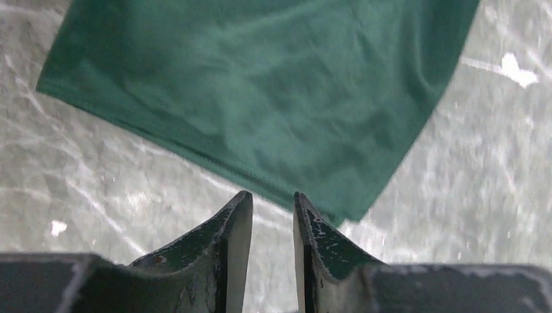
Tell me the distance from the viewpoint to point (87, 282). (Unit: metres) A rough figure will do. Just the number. 0.03
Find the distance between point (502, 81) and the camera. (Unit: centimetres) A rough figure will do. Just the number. 25
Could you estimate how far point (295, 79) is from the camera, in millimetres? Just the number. 238
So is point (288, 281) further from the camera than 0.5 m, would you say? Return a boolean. False
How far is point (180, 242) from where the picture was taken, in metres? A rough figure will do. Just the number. 0.09
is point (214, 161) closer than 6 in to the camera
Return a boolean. False
